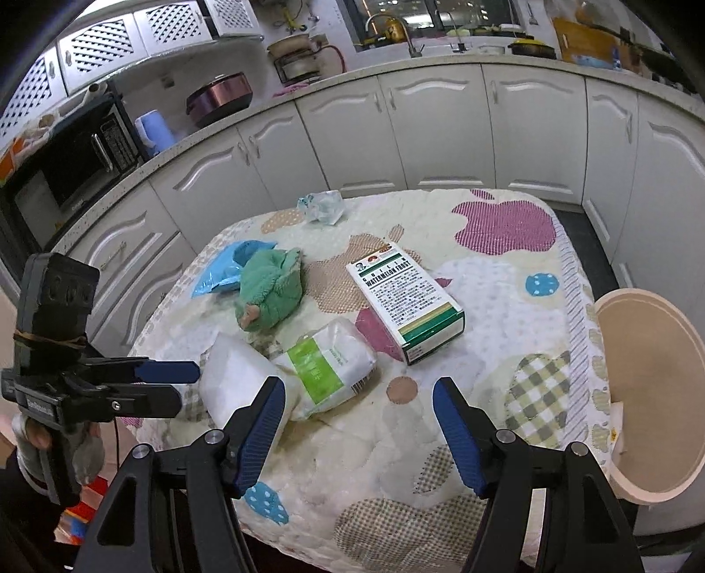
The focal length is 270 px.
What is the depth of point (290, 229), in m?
0.393
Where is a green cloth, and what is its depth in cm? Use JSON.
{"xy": [270, 279], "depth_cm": 23.8}
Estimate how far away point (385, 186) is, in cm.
133.3
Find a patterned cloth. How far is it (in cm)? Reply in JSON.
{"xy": [363, 486], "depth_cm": 14.2}
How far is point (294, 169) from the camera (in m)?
1.181
